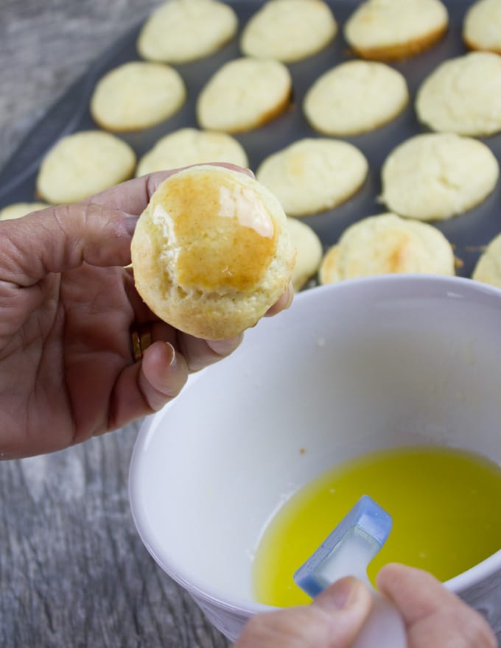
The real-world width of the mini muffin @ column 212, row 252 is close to 5 centimeters.
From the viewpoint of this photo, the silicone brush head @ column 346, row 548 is 35 centimeters away.
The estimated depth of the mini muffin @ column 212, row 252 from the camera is 36 centimeters.
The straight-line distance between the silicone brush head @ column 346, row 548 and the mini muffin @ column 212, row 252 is 9 centimeters.
